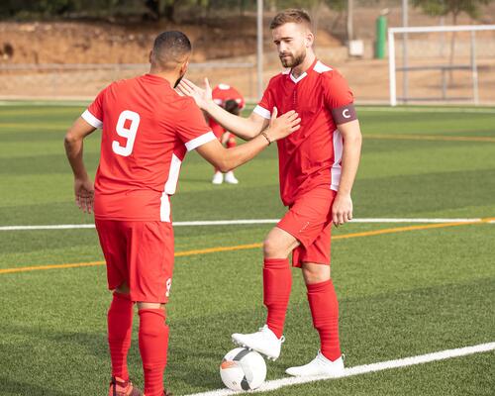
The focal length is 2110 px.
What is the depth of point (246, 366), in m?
11.484
